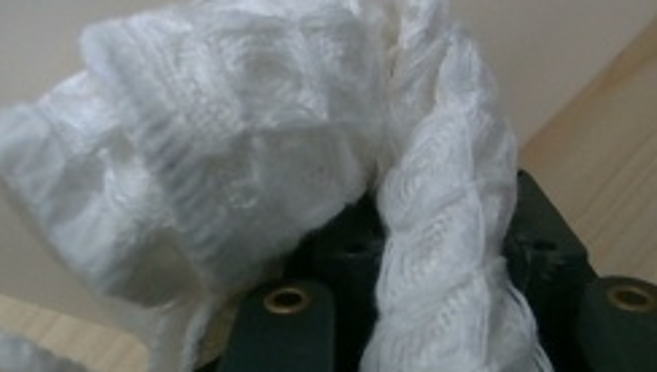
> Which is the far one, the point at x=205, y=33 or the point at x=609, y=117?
point at x=609, y=117
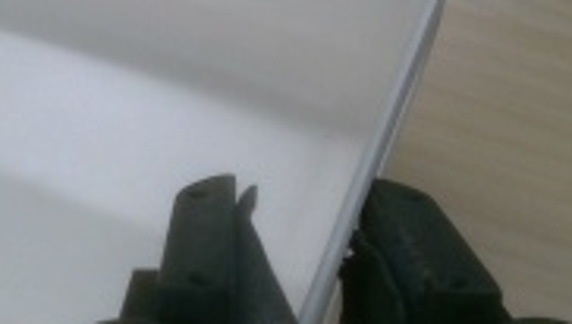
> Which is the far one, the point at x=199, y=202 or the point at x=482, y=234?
point at x=482, y=234
